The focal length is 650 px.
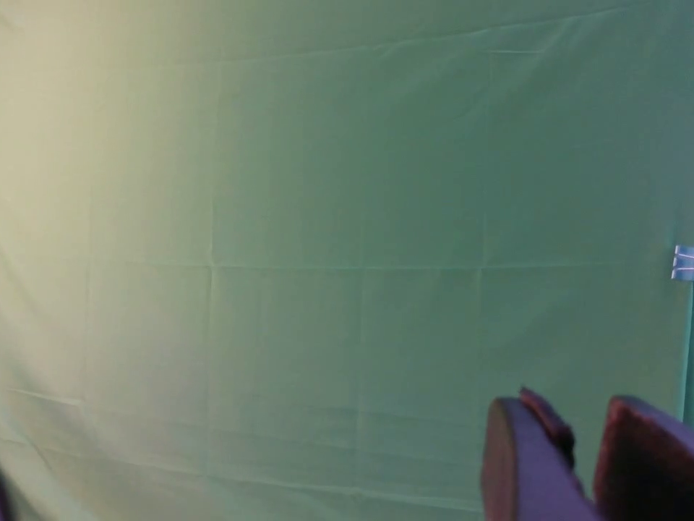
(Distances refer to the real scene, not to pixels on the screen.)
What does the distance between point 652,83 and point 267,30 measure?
43.5 cm

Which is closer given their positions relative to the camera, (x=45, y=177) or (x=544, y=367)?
(x=544, y=367)

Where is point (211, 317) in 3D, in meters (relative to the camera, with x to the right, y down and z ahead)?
(-0.168, 0.071, 0.809)

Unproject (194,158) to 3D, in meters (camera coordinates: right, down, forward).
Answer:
(-0.193, -0.130, 0.828)

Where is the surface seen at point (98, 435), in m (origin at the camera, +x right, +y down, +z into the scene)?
(-0.328, 0.232, 0.856)

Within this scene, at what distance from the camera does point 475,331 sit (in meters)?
0.699

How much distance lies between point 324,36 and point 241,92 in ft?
0.403

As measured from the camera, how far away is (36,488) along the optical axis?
878 millimetres

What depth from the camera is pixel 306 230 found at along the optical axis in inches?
30.35

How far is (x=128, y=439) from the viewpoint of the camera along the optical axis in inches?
33.10

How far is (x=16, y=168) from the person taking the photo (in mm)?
927

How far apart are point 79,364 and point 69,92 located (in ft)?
1.224

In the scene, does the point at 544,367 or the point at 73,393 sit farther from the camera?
the point at 73,393

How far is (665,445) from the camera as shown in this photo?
92 millimetres

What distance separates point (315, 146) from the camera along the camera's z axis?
0.772 meters

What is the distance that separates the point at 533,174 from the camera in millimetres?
687

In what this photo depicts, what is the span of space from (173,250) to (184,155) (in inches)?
4.79

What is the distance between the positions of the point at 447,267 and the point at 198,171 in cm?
34.0

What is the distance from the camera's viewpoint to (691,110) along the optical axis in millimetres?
641

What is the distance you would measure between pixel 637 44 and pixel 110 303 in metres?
0.686
